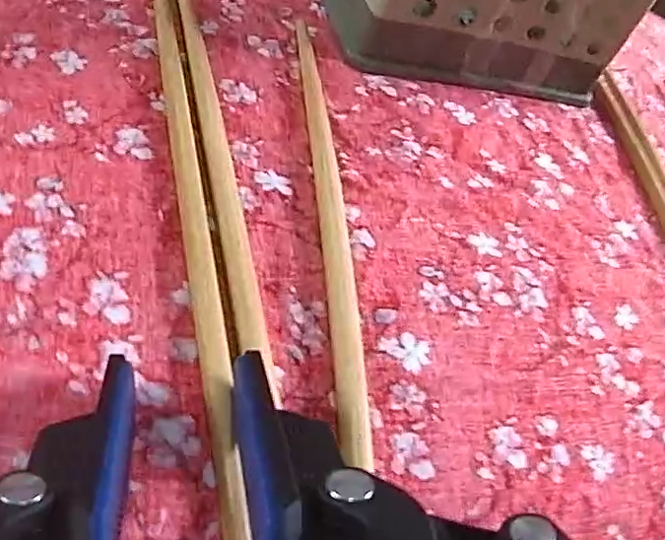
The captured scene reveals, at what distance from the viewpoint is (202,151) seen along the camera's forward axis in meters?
0.169

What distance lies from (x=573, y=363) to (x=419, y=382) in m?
0.055

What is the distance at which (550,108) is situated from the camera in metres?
0.249

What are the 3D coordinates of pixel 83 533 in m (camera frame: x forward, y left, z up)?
(0.068, 0.030, -0.035)

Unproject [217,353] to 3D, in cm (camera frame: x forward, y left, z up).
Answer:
(13.4, 2.6, -1.9)

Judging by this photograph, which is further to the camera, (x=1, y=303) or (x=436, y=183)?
(x=436, y=183)

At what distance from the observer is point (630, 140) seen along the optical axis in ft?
0.824

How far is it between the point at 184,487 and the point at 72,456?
41mm

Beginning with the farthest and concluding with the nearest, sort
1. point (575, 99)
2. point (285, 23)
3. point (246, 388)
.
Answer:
point (575, 99)
point (285, 23)
point (246, 388)

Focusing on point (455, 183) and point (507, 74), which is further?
point (507, 74)

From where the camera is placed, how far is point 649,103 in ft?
0.960

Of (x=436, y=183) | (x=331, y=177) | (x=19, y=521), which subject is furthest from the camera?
(x=436, y=183)

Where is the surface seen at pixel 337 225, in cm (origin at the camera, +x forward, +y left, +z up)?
(16.3, -0.1, 1.2)

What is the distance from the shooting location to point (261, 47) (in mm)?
205

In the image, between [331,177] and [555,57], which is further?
[555,57]

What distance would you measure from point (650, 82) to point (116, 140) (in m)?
0.303

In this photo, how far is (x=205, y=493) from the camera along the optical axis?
119mm

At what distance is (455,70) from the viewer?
0.228 meters

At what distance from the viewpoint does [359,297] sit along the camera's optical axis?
0.159 m

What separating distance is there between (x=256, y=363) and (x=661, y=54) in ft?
1.211

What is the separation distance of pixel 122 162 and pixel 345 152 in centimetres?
6.9

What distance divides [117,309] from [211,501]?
0.049 metres

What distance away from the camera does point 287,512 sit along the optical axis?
7.8 cm
